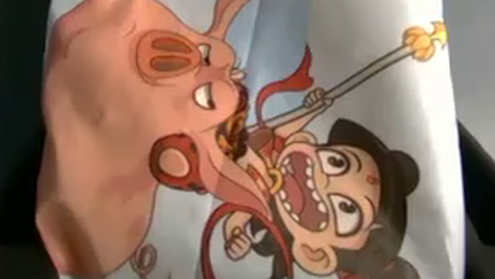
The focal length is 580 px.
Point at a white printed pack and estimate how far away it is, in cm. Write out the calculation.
Pixel: (251, 218)
Edges: (46, 71), (450, 87)
Size in pixels = √((450 - 46)² + (87 - 71)²) = 404 px
Physical size ≈ 7.0 cm
Distance from the camera = focal length × physical size / size in pixels = 580 × 7.0 / 404 = 10.0 cm
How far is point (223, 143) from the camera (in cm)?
9.8
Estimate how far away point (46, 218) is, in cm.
9.6
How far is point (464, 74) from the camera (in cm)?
18.7
